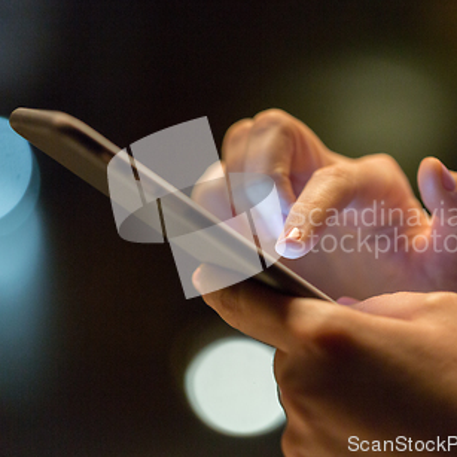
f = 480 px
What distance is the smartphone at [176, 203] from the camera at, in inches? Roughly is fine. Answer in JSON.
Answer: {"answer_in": 7}
